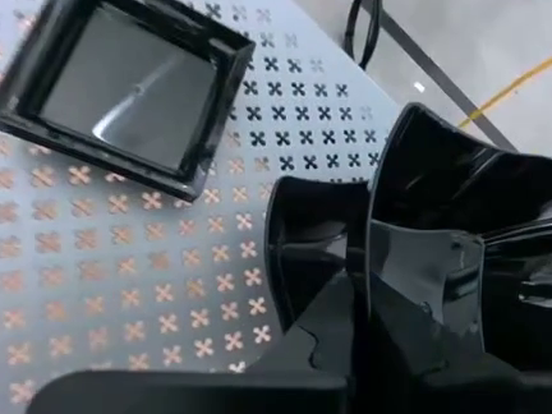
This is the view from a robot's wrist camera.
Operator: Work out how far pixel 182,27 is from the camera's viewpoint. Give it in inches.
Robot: 5.9 in
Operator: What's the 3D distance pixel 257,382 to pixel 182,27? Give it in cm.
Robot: 14.3 cm
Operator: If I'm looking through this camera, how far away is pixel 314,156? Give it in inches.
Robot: 7.3 in
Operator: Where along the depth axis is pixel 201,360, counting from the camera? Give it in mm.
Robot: 150 mm
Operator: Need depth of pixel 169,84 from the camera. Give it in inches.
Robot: 5.9 in
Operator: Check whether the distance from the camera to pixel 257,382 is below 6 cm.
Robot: Yes
